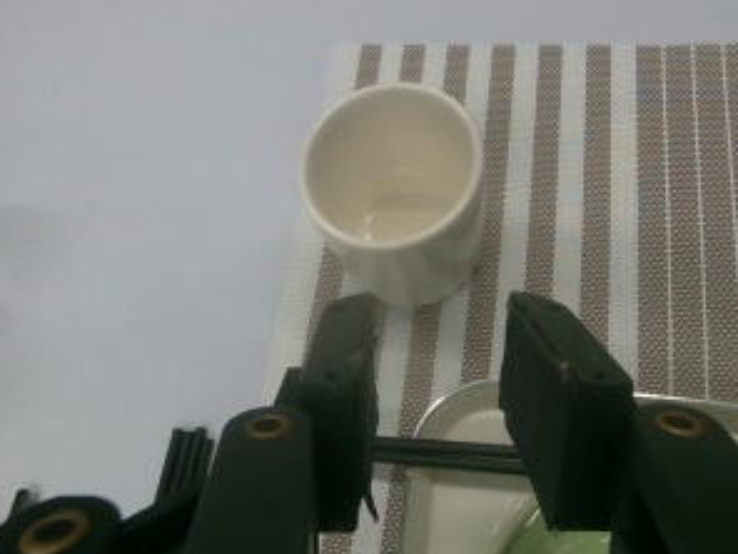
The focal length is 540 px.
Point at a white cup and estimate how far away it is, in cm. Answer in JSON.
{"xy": [392, 153], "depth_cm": 22.3}
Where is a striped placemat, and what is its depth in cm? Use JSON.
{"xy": [701, 193], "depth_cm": 22.9}
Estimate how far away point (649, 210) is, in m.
0.230
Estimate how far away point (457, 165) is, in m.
0.218
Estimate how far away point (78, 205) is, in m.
0.279
